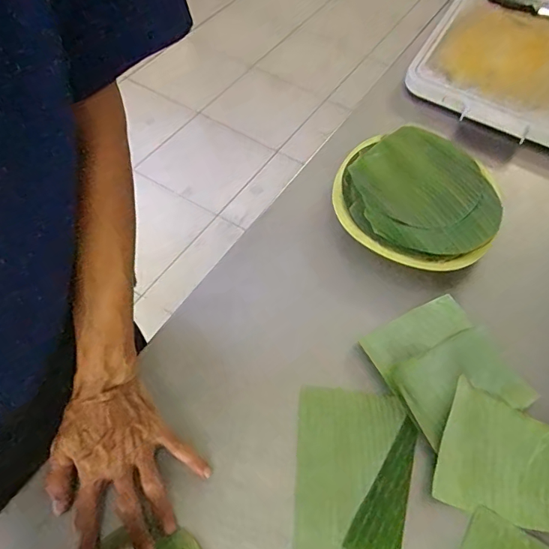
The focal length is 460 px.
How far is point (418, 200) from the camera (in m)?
0.645
